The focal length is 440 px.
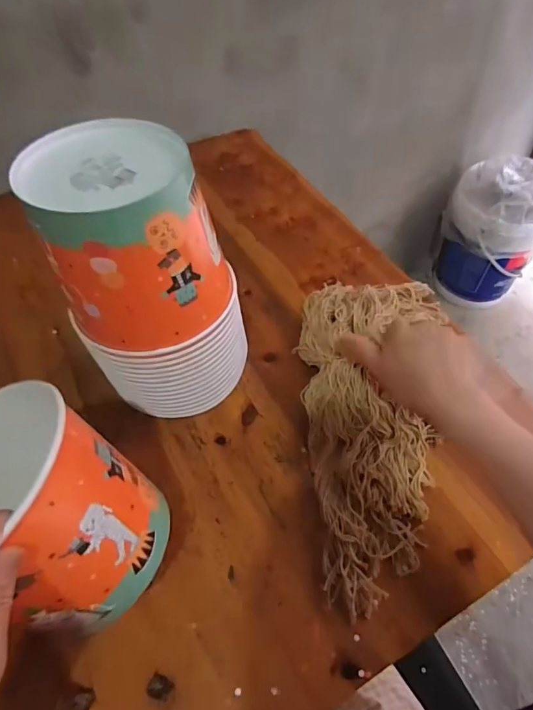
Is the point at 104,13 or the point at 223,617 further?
the point at 104,13

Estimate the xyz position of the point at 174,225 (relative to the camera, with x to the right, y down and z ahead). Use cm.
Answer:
(-6.8, -9.7, 36.0)

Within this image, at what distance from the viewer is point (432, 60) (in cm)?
104.0

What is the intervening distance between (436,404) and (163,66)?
77.4cm

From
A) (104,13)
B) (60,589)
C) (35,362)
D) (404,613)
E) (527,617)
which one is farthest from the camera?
(527,617)

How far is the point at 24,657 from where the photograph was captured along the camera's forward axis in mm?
369

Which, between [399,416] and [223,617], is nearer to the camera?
[223,617]

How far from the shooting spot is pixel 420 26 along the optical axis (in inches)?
38.19

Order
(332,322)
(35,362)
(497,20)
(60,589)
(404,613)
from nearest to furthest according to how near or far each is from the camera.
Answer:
(60,589) → (404,613) → (332,322) → (35,362) → (497,20)

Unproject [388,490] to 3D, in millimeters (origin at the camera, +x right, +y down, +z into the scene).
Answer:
(121, 134, 407)

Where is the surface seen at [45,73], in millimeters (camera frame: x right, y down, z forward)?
(-328, -424, 761)

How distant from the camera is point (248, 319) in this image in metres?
0.595

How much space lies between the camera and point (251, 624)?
37.3cm

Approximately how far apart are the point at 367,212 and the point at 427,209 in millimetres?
240

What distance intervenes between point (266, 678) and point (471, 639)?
2.634ft

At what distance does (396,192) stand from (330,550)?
3.813ft

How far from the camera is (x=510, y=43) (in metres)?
1.140

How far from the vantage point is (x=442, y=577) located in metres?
0.377

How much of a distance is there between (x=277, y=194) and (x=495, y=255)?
2.644 feet

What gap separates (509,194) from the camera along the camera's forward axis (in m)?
1.130

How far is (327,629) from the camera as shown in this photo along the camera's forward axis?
35.8 centimetres

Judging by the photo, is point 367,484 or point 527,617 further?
point 527,617

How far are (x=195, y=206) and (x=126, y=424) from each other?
0.260 meters
